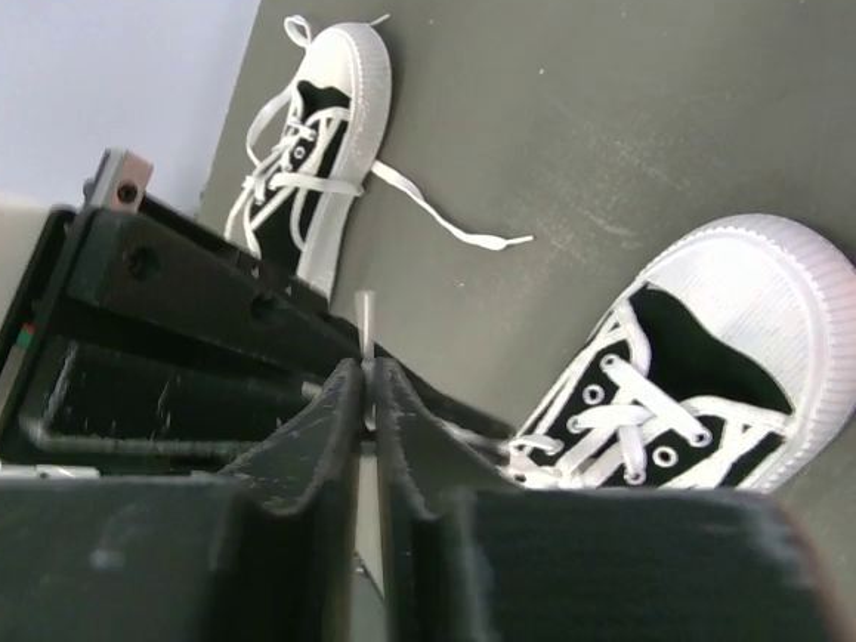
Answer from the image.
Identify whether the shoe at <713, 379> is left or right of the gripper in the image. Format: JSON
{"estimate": "right"}

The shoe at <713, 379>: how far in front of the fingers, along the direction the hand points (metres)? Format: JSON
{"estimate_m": 0.042}

